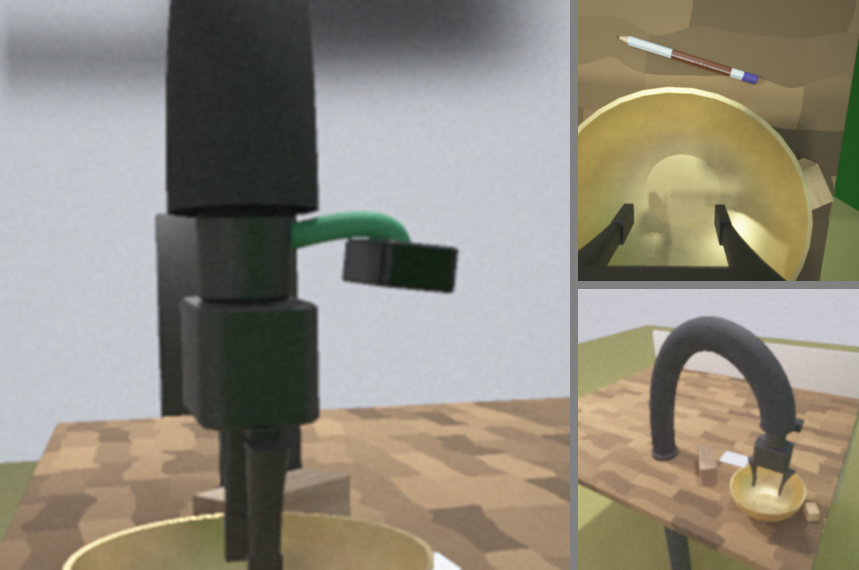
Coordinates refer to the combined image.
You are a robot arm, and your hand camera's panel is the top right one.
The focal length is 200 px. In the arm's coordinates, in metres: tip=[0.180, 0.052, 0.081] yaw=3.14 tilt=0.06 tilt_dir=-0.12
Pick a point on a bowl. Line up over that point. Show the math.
Bowl: pixel (679, 182)
Where the gripper would land: (680, 190)
Gap right in the picture: about -0.002 m
Gap up in the picture: about 0.008 m
Picture right, in the arm's axes = (cos(yaw), sin(yaw)) = (cos(3.14), sin(3.14)) = (-1.000, 0.002)
Picture up, in the arm's axes = (-sin(yaw), cos(yaw)) = (-0.002, -1.000)
Move = gap right * picture right + gap up * picture up = -0.002 * (-1.000, 0.002) + 0.008 * (-0.002, -1.000) = (0.002, -0.008) m
Goal = tip + move = (0.180, 0.052) + (0.002, -0.008) = (0.182, 0.044) m
Length of the move = sqrt(0.002^2 + (-0.008)^2) = 0.008 m
Lined up before the move (within 0.02 m)? 0.008 < 0.02, so yes
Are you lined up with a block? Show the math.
Block: pixel (816, 184)
Where the gripper would land: (680, 190)
Gap right in the picture: about 0.118 m
Gap up in the picture: about 0.019 m
Picture right, in the arm's axes = (cos(yaw), sin(yaw)) = (cos(3.14), sin(3.14)) = (-1.000, 0.002)
Picture up, in the arm's axes = (-sin(yaw), cos(yaw)) = (-0.002, -1.000)
Move = gap right * picture right + gap up * picture up = 0.118 * (-1.000, 0.002) + 0.019 * (-0.002, -1.000) = (-0.118, -0.019) m
Goal = tip + move = (0.180, 0.052) + (-0.118, -0.019) = (0.062, 0.033) m
Length of the move = sqrt((-0.118)^2 + (-0.019)^2) = 0.120 m
Lined up (within 0.02 m)? 0.120 >= 0.02, so no
